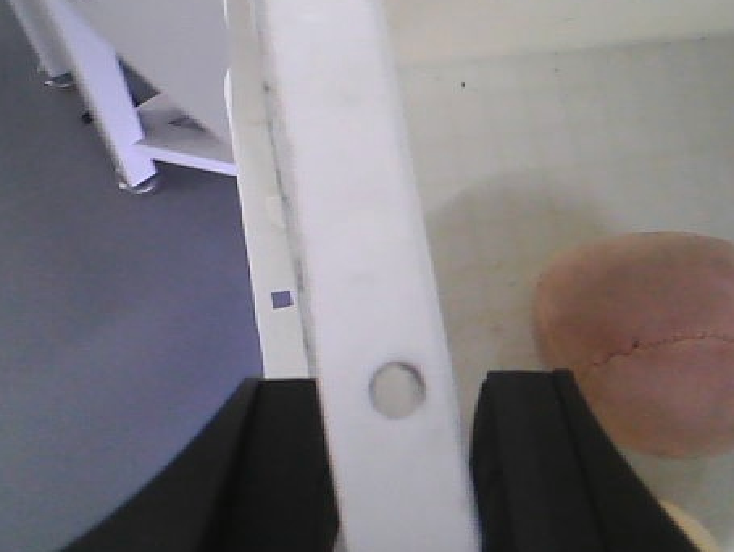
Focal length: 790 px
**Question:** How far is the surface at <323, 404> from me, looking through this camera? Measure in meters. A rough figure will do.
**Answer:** 0.08 m

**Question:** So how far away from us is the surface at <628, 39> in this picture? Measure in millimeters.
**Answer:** 341 mm

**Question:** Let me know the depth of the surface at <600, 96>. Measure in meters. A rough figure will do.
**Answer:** 0.34 m

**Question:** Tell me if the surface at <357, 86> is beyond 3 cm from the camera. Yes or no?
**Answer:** yes

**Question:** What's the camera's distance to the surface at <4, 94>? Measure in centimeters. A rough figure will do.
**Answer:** 126 cm

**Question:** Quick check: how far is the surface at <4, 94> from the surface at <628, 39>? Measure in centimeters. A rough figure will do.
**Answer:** 115 cm

